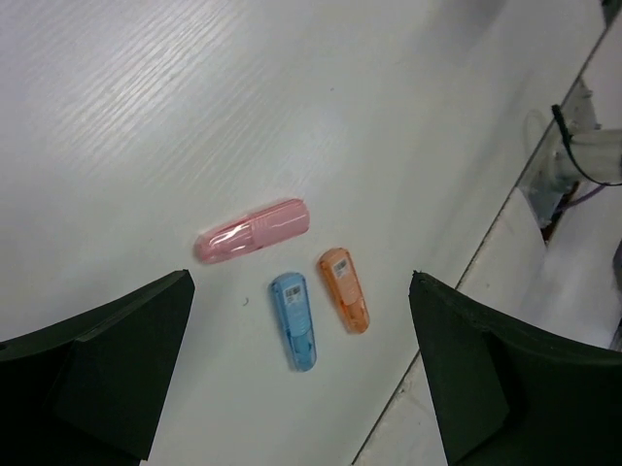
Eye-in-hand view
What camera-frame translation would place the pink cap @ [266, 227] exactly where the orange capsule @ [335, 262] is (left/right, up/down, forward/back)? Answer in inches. 2.0 in to the right, 1.1 in down, 1.4 in forward
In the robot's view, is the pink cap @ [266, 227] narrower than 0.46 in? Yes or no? no
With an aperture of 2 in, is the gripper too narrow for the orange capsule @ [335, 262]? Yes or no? no
